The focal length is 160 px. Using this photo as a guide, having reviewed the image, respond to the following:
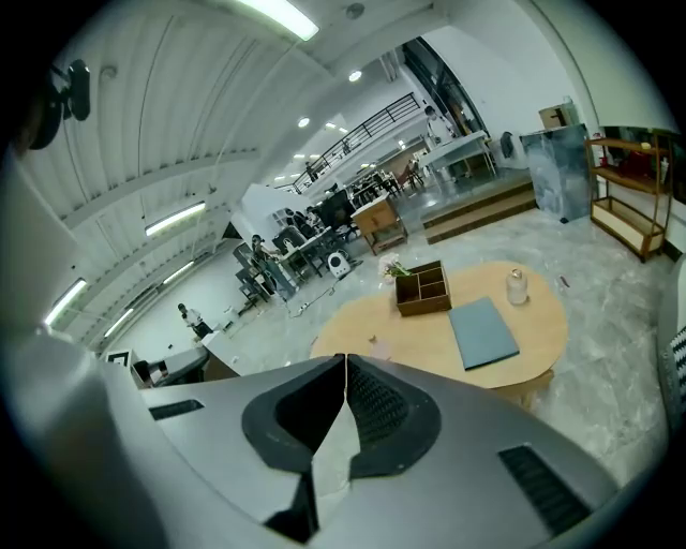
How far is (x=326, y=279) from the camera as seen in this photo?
306.4 cm

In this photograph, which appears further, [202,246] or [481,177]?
[202,246]

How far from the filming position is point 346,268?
8.645ft

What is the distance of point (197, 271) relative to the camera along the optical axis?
13.280ft

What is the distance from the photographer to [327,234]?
9.455 ft

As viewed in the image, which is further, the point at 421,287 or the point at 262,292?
the point at 262,292

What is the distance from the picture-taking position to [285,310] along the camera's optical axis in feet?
9.617

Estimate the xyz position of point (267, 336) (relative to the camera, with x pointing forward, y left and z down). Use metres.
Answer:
(2.436, 1.315, 1.015)

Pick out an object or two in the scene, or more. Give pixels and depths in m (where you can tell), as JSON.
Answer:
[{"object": "jar", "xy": [517, 284]}, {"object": "container", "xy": [379, 347], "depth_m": 0.493}]

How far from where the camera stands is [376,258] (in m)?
2.499

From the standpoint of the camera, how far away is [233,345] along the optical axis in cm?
235.8

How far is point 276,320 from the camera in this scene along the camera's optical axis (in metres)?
2.816

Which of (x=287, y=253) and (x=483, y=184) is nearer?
(x=483, y=184)

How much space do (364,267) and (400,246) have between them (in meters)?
0.637

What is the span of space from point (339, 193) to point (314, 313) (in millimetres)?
2547

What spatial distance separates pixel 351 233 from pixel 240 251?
3682 millimetres

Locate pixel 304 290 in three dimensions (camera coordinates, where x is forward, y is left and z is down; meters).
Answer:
(3.241, 0.851, 0.304)

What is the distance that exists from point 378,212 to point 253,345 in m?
2.956
